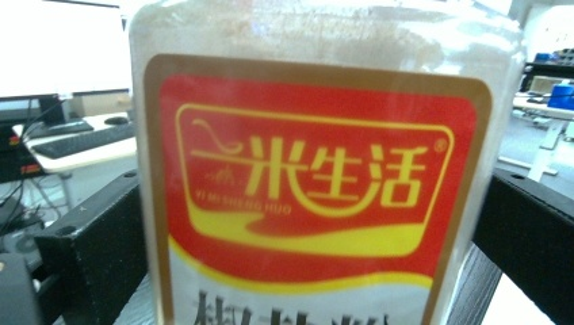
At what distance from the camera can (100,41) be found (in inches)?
48.27

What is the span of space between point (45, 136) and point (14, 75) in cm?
23.6

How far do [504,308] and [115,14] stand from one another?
1581mm

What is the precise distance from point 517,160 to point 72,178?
153.68 inches

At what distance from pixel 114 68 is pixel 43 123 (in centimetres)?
38.2

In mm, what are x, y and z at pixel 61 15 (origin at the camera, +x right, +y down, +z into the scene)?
(-865, -565, 1121)

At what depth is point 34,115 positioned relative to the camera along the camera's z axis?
1.275m

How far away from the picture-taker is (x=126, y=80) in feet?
4.381

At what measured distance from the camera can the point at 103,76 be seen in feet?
4.166

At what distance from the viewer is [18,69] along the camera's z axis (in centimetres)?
107.9

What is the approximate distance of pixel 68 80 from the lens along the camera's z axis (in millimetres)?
1189

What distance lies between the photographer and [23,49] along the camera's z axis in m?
1.073

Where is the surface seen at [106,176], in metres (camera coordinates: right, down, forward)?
(-0.881, 0.072, 1.428)

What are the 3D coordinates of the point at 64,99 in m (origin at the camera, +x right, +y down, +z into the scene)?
(-0.914, -0.258, 1.198)

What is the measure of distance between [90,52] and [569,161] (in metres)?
3.803

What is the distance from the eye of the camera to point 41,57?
1.113 meters

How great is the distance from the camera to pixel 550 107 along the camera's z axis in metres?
2.221
